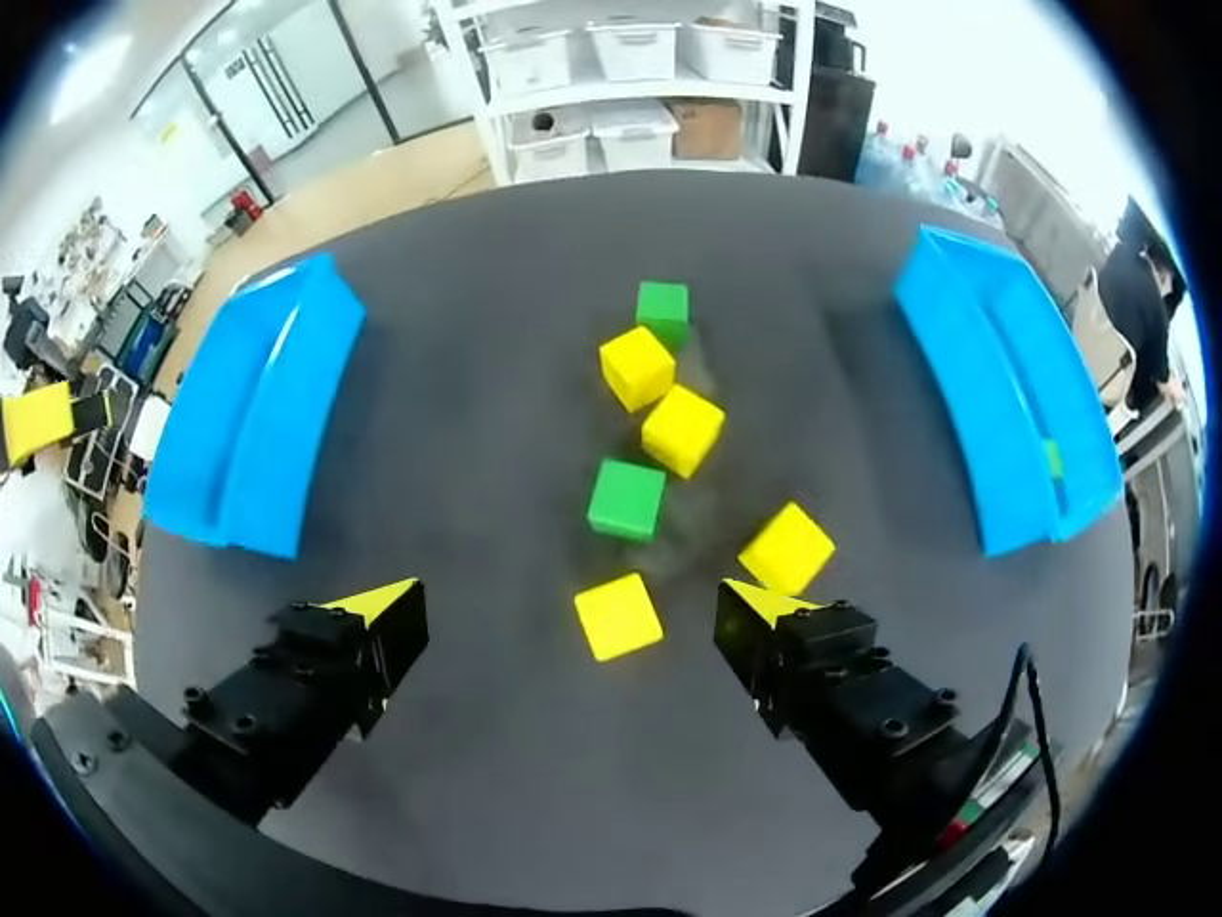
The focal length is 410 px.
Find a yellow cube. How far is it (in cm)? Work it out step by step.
Location: (680, 430)
Edge pixels: (653, 410), (709, 449)
Size in the image = √((709 − 653)² + (449 − 410)²) = 68 px
Actual size ≈ 3.2 cm
Depth = focal length × actual size ÷ size in the image = 410 × 3.2 ÷ 68 = 19.3 cm
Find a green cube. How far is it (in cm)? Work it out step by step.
Location: (625, 501)
Edge pixels: (618, 535), (635, 464)
Size in the image = √((635 − 618)² + (535 − 464)²) = 73 px
Actual size ≈ 3.1 cm
Depth = focal length × actual size ÷ size in the image = 410 × 3.1 ÷ 73 = 17.4 cm
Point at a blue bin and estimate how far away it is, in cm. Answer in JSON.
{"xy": [302, 333], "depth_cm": 22.3}
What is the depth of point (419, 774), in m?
0.154
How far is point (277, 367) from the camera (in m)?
0.203
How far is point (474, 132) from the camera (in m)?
1.969
